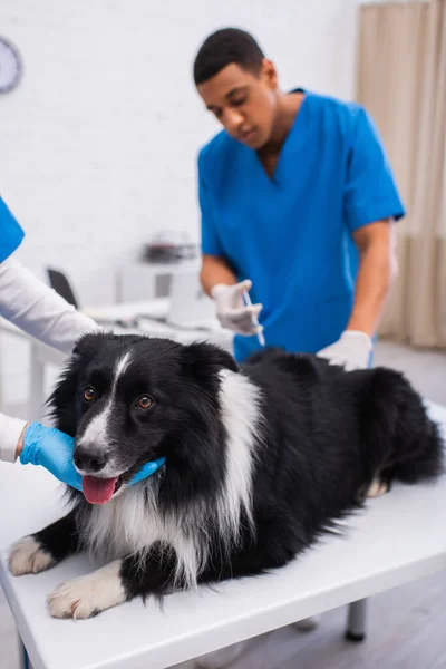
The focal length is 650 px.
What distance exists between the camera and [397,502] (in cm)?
147

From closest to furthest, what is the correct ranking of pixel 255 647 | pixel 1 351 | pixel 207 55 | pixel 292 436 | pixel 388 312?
pixel 292 436 → pixel 207 55 → pixel 255 647 → pixel 1 351 → pixel 388 312

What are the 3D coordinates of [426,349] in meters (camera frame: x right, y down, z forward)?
(1.88, 0.14, 5.98)

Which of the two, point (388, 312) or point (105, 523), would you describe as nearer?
point (105, 523)

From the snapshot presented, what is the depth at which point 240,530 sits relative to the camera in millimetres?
1214

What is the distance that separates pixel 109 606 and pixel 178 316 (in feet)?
7.28

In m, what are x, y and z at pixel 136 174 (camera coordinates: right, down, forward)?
(-0.71, -1.31, 5.28)

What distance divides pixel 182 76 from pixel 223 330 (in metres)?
3.12

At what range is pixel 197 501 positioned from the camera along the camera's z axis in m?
1.19

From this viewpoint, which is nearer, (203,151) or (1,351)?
(203,151)

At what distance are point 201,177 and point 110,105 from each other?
128 inches

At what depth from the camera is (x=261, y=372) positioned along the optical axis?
1.51 meters

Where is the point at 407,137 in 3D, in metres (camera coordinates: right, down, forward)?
(1.70, -1.82, 5.96)

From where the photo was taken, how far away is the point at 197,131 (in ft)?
18.3

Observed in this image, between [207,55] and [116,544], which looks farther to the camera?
[207,55]

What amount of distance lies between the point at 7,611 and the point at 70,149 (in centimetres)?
352

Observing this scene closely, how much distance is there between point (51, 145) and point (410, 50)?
3327 mm

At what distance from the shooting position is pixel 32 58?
457 centimetres

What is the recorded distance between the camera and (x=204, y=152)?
6.93ft

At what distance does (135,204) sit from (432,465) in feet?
13.7

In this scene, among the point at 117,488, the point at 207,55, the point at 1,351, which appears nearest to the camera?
the point at 117,488

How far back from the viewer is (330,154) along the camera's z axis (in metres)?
1.92

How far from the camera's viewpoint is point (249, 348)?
2135 mm
